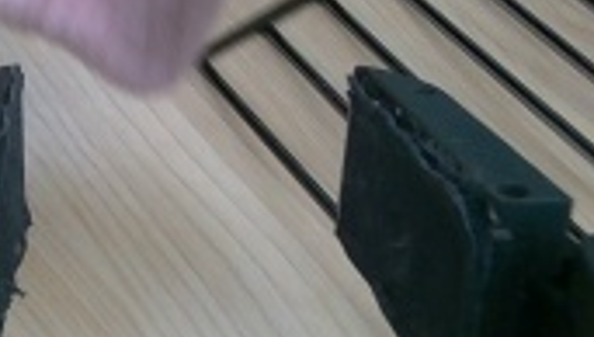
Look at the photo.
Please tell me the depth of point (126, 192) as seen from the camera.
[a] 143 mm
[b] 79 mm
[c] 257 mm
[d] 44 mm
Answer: [c] 257 mm
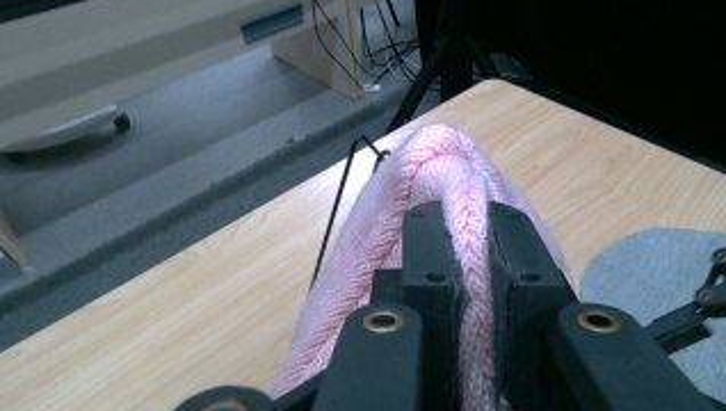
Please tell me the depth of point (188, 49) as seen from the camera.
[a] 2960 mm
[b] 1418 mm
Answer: [b] 1418 mm
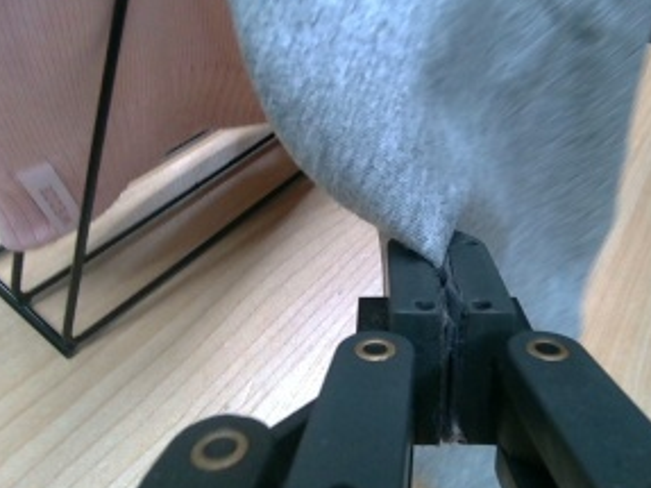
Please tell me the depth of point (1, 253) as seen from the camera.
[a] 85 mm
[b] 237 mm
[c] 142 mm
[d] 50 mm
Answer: [b] 237 mm
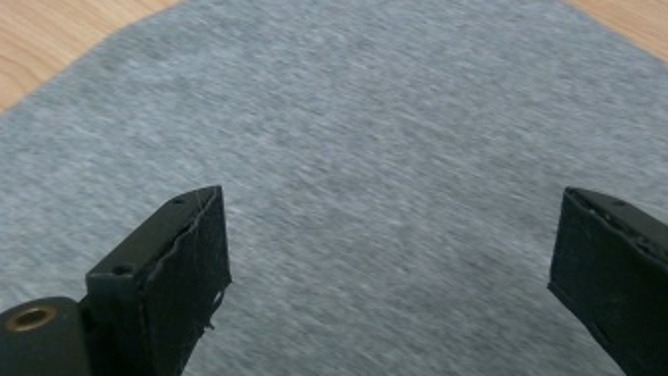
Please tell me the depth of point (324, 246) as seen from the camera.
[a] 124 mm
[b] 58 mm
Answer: [a] 124 mm
